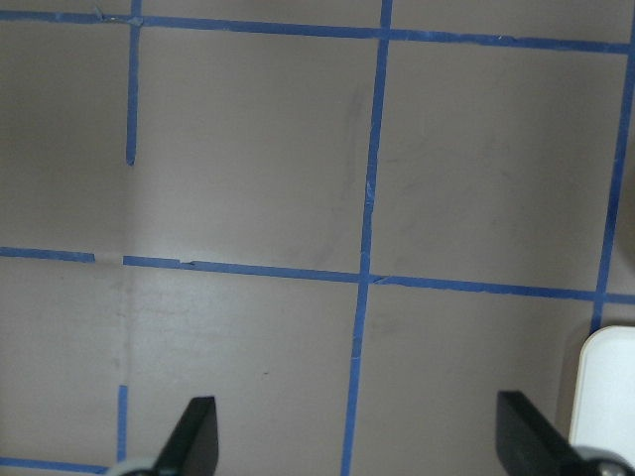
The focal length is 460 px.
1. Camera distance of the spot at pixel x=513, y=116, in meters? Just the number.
0.443
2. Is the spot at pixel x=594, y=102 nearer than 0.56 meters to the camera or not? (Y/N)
Y
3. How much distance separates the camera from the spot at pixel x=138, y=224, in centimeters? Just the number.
47.2
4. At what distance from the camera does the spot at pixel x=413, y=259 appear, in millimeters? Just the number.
464
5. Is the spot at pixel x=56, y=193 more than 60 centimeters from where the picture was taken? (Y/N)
N
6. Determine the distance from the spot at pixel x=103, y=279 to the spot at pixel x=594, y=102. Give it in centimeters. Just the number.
51.8
